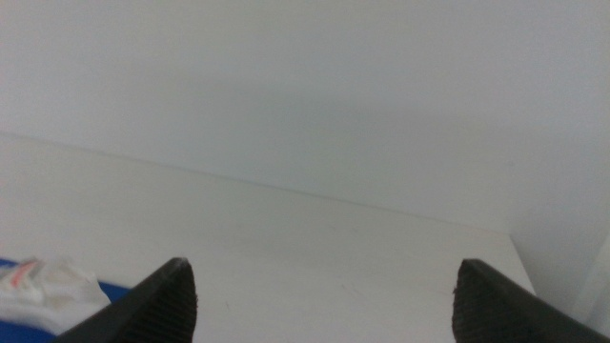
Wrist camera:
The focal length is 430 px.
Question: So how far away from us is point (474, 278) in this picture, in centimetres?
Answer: 10.9 centimetres.

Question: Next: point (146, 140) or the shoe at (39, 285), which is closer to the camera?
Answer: The shoe at (39, 285).

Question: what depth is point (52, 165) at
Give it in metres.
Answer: 0.600 metres.

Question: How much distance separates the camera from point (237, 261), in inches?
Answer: 19.3 inches.

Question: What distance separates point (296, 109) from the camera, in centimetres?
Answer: 61.1 centimetres.

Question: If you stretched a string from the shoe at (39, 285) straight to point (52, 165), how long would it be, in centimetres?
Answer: 28.5 centimetres.

